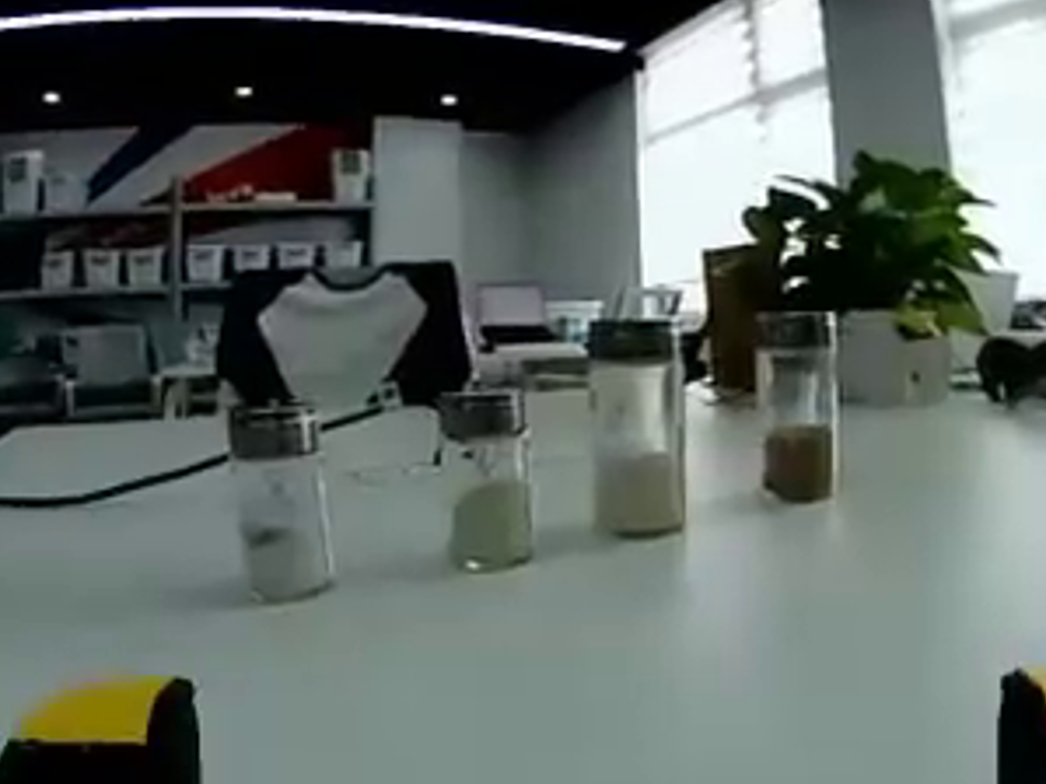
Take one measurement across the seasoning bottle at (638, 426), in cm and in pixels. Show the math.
True size ≈ 4.9 cm
Edges: (592, 428), (679, 425)
Size in the image = √((679 − 592)² + (428 − 425)²) = 87 px
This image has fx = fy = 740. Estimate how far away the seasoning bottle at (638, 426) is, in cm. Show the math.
Distance from the camera = focal length × true size / size in the image = 740 × 4.9 / 87 = 41.7 cm
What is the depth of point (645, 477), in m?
0.41
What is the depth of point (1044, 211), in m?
2.25
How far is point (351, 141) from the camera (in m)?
5.17
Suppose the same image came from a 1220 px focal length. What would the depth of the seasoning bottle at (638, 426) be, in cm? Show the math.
Distance from the camera = focal length × true size / size in the image = 1220 × 4.9 / 87 = 68.7 cm
